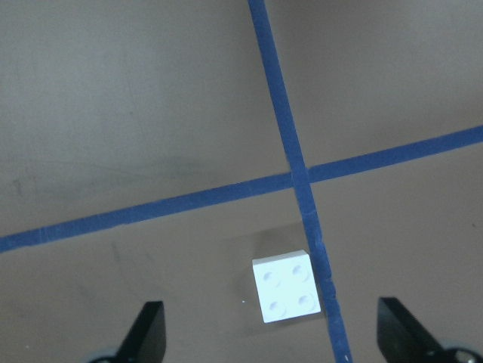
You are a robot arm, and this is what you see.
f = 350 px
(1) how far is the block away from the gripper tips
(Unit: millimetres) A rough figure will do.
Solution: 37 millimetres
